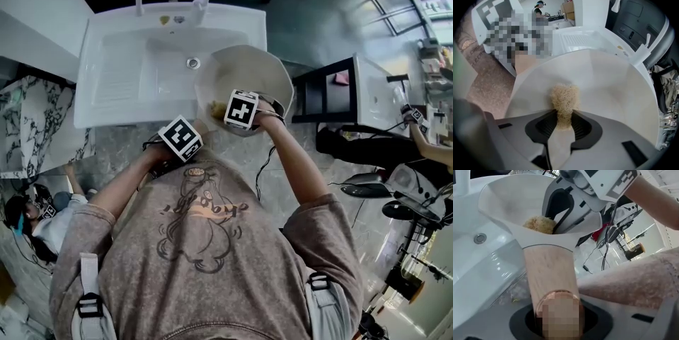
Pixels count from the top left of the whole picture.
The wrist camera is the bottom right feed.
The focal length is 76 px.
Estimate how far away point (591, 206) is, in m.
0.100
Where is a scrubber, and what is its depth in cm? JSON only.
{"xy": [539, 224], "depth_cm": 13.0}
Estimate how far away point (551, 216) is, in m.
0.170
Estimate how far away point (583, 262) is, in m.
1.511
